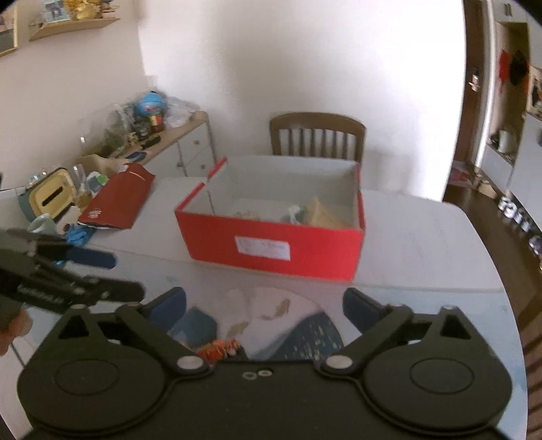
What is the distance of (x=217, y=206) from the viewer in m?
0.504

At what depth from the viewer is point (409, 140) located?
101.4cm

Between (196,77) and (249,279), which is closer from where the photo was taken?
(249,279)

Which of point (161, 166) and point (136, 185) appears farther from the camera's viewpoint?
point (161, 166)

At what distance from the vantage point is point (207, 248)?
0.403 meters

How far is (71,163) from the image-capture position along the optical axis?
2.530 ft

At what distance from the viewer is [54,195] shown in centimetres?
58.4

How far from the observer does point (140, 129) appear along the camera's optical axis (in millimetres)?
1007

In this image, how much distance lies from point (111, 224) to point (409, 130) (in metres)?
1.231

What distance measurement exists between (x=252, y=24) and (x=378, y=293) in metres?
1.156

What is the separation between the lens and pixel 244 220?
335mm

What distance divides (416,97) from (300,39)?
0.572m

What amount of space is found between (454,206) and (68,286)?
697 mm

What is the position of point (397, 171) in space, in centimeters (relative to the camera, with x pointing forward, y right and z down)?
(113.1, 67.1, -30.4)

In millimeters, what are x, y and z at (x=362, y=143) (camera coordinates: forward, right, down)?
(1001, 428, -387)

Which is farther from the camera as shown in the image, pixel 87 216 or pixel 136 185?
pixel 136 185

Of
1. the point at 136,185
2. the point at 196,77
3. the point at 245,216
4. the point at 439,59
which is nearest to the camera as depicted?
the point at 245,216

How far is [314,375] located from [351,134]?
3.706ft

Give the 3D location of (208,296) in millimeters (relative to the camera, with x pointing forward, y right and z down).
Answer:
(372, -87, 100)

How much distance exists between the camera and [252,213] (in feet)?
1.728

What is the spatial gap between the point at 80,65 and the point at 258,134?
3.117 ft

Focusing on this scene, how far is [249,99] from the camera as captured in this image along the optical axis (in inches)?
43.40

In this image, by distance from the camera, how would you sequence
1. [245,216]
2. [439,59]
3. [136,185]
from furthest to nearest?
[439,59]
[136,185]
[245,216]
